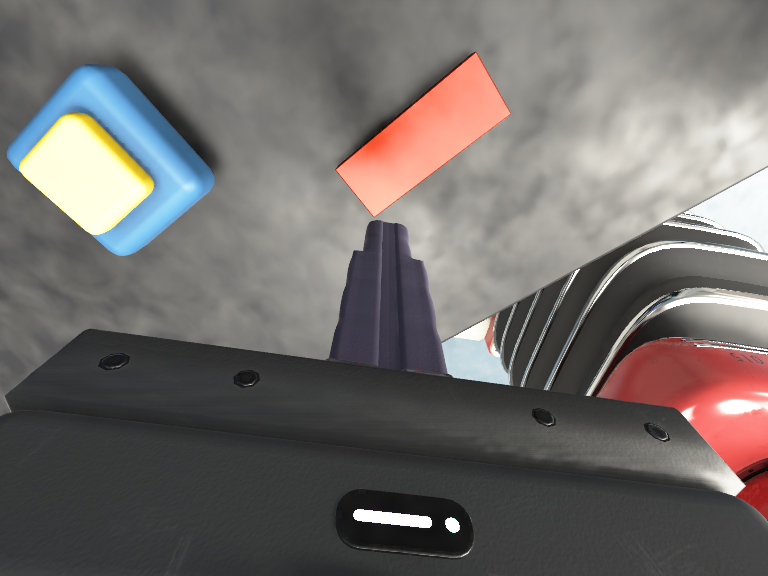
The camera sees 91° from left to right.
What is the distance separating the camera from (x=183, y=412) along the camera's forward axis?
62 mm

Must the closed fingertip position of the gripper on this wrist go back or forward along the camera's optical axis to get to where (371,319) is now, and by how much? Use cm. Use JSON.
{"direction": "back", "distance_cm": 9.2}

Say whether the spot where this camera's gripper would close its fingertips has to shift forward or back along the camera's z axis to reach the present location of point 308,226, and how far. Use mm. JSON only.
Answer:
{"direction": "forward", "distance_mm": 128}

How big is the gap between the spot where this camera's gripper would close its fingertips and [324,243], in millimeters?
147

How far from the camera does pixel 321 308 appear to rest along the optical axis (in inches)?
14.80

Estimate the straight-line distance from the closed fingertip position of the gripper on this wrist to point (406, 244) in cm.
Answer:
3.2

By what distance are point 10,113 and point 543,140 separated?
1.372 ft

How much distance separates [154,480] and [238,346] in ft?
1.220

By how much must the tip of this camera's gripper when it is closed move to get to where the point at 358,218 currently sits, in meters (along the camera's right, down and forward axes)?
(-0.023, -0.036, 0.124)

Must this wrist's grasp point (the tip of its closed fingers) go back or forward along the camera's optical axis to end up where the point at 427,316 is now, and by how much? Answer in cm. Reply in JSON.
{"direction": "back", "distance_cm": 8.5}

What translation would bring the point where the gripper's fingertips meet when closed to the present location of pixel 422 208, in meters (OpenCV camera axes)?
(0.033, -0.044, 0.119)

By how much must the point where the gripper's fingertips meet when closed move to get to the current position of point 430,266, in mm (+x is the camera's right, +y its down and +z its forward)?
(43, 5, 145)

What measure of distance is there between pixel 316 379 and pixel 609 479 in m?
0.055

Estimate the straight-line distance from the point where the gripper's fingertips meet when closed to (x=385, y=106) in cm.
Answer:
14.0

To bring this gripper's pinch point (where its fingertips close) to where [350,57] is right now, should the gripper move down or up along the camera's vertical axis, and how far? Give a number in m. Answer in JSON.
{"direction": "up", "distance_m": 0.142}

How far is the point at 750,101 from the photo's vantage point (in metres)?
0.283

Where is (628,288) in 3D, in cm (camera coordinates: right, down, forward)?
(38.9, 0.1, 60.1)

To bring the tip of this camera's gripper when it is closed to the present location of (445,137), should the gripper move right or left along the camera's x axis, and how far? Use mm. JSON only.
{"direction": "right", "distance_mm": 46}

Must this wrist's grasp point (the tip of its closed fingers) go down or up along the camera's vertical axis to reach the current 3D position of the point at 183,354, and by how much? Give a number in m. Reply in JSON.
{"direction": "down", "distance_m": 0.038}

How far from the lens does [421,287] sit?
0.140 m
